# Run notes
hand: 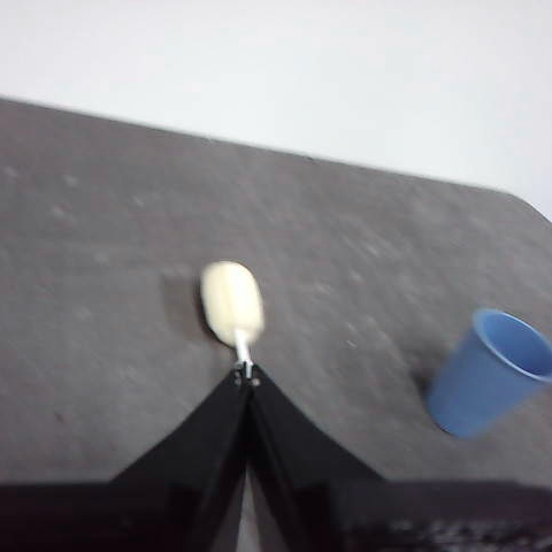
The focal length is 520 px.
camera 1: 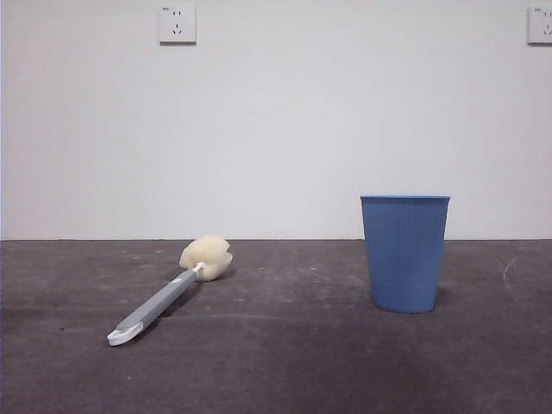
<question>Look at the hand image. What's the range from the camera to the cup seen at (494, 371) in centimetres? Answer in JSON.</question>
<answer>{"value_cm": 43.5}</answer>
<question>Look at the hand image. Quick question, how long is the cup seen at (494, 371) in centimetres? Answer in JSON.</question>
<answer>{"value_cm": 12.2}</answer>
